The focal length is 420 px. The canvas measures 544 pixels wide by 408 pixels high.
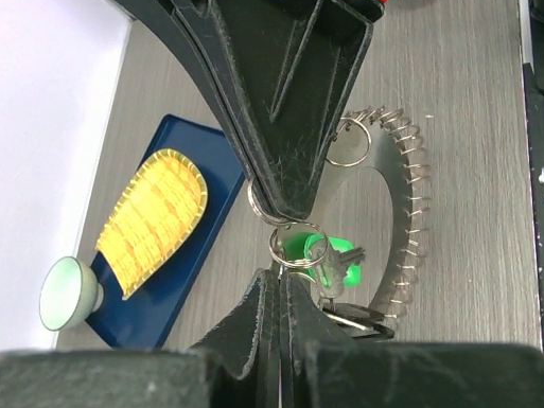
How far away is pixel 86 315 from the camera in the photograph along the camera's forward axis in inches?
24.87

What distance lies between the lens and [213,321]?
0.54 m

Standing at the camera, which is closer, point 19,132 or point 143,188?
point 143,188

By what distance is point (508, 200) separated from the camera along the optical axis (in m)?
0.40

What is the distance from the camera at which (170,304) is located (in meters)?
0.59

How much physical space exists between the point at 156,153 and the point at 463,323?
0.49 meters

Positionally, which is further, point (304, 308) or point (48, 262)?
point (48, 262)

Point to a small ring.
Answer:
(292, 247)

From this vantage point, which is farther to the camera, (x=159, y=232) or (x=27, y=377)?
(x=159, y=232)

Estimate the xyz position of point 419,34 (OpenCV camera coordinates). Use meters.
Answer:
(0.184, -0.211, 0.520)

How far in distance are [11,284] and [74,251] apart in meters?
0.11

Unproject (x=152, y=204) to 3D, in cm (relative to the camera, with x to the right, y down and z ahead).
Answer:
(-18.8, 0.1, 66.1)

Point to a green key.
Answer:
[352, 275]

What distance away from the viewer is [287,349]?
3.07 inches

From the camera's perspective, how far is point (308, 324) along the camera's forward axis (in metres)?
0.09

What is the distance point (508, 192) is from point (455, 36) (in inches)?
8.15

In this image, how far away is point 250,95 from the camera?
0.15 meters

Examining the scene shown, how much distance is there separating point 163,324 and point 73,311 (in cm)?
13.7

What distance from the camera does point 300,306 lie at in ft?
0.34
